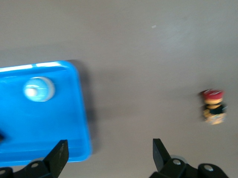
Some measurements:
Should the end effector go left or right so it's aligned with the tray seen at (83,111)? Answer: Left, judging by the image.
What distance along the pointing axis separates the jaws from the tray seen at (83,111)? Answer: 182 millimeters along the approach axis.
